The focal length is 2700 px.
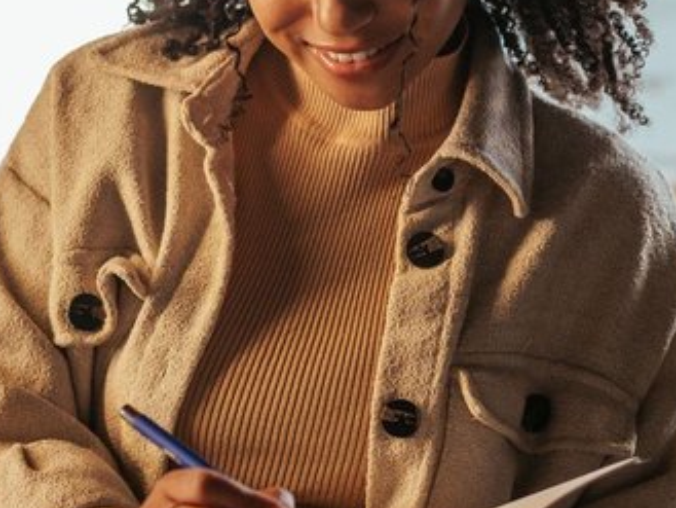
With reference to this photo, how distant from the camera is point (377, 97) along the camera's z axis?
1687 mm

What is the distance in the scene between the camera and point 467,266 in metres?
1.63

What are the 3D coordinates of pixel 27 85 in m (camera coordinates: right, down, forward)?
(-0.33, -0.18, 2.89)

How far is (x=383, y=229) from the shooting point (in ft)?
5.58

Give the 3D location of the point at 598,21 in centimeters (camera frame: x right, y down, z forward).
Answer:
(17, -16, 182)

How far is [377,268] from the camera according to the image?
1688 mm

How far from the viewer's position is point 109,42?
1.78 meters

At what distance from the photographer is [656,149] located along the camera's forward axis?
305 cm

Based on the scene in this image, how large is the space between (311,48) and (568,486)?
1.47ft

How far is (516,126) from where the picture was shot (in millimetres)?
1682

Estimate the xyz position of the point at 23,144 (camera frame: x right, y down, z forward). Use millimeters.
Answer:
(-205, -71, 1751)

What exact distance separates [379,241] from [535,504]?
1.45 feet

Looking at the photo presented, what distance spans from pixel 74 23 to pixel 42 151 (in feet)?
3.90

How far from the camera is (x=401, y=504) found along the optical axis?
160cm

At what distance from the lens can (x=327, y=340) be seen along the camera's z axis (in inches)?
65.7
